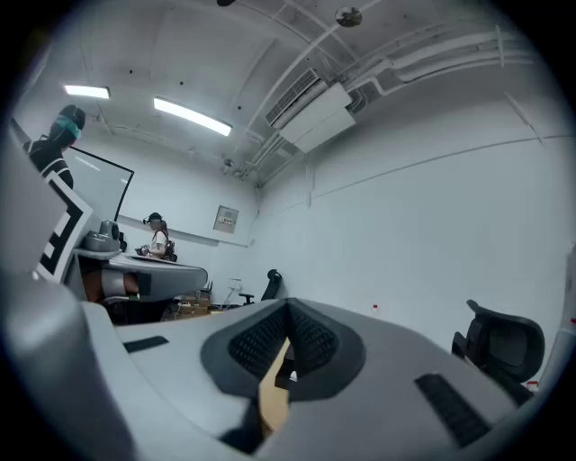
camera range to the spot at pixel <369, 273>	106.1 centimetres.
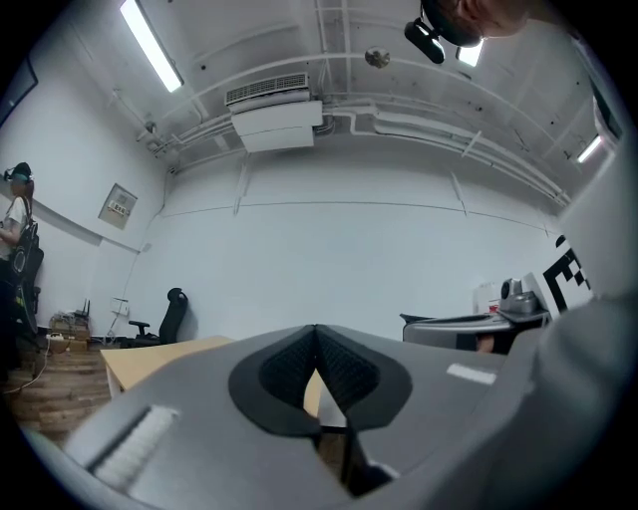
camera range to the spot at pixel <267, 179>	174.4 centimetres.
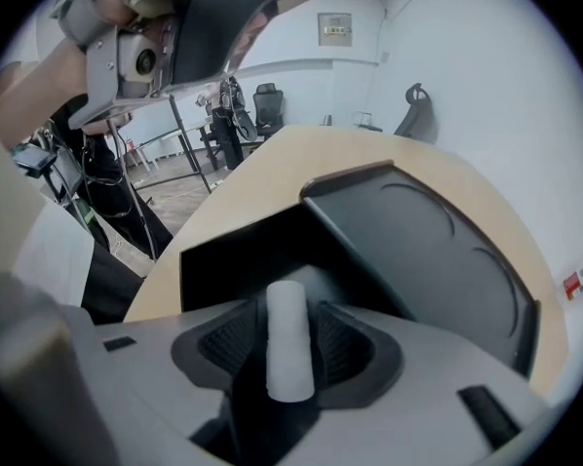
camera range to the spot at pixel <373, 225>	11.2 centimetres.
